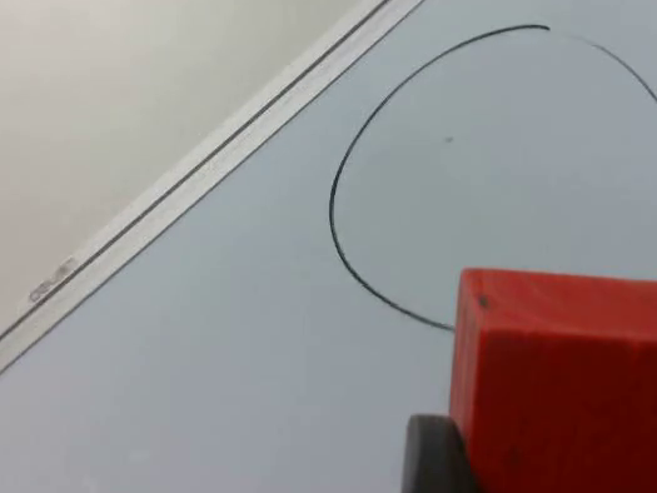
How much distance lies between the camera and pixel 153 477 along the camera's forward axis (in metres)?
0.277

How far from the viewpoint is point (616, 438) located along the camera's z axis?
9.8 cm

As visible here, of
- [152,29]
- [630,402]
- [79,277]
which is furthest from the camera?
[152,29]

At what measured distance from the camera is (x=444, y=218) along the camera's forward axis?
29.4 centimetres

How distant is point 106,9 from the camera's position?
0.331 meters

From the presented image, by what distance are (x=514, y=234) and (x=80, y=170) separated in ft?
0.574

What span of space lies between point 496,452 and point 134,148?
0.247 meters

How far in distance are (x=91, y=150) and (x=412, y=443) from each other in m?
0.245

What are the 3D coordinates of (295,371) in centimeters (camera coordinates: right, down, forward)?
(-1.2, 4.7, 28.3)

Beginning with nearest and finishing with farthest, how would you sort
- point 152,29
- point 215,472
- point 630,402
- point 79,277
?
1. point 630,402
2. point 215,472
3. point 79,277
4. point 152,29

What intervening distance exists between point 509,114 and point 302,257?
9.9cm

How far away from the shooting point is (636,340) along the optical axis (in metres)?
0.095

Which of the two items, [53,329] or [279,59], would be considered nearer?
[53,329]

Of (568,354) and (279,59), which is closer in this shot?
(568,354)

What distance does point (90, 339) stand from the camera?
0.291 meters

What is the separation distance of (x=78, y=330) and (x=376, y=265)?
117mm

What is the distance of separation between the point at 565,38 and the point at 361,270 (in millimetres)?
126

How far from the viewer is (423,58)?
1.022 ft

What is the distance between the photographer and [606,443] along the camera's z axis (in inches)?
3.85

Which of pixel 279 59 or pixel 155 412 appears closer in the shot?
pixel 155 412

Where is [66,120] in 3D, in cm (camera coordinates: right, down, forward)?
(-10.8, -5.2, 31.9)

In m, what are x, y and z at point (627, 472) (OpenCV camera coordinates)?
(0.038, 0.029, 0.098)

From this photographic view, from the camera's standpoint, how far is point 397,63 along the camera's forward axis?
12.27 inches
